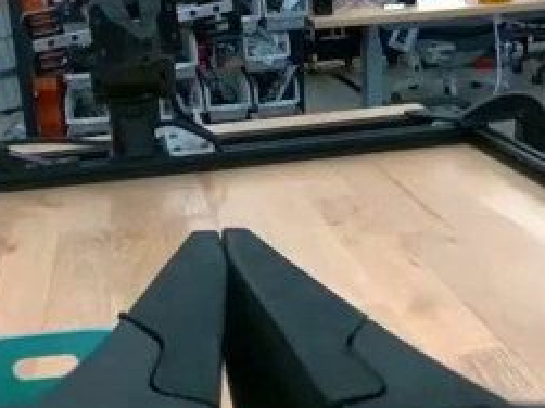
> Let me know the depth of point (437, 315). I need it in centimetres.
48.0
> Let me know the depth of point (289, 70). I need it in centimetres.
234.1
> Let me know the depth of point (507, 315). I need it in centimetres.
47.9
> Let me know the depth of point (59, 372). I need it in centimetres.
36.3
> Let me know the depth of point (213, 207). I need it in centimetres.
66.2
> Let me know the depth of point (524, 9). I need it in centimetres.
239.4
